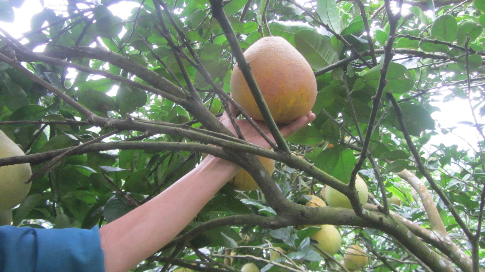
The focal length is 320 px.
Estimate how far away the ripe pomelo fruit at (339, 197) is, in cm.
138.7
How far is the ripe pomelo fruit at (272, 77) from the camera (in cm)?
72.5
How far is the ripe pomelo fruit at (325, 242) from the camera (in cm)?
147.0
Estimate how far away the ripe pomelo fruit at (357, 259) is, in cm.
198.6
